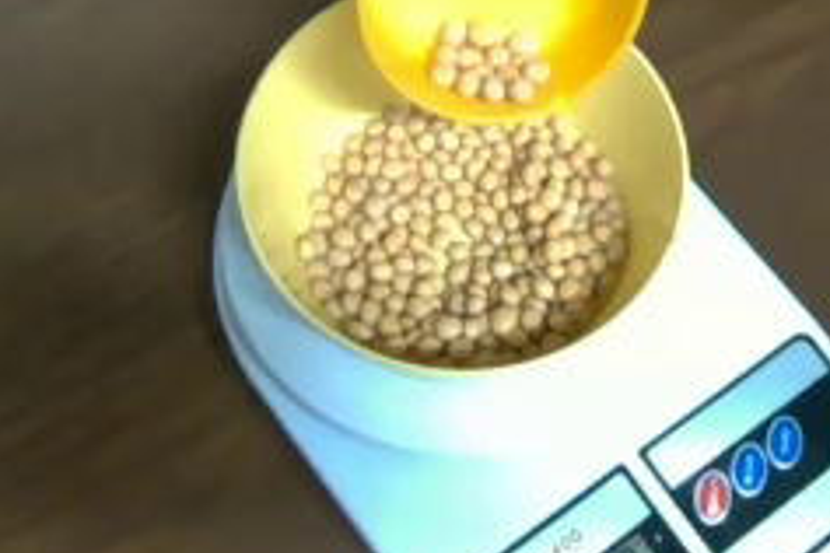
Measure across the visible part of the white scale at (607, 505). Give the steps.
True span ≈ 15.0 cm
Opposite edges: (354, 522), (729, 228)
Span in pixels = √((729 - 354)² + (522 - 228)²) = 477 px
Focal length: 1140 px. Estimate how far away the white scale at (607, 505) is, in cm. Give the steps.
Distance = focal length · true span / span in pixels = 1140 · 15.0 / 477 = 35.8 cm
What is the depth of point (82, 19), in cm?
40.6
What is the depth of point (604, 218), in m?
0.330
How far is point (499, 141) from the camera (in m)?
0.346
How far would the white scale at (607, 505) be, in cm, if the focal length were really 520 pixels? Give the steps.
Distance = focal length · true span / span in pixels = 520 · 15.0 / 477 = 16.4 cm
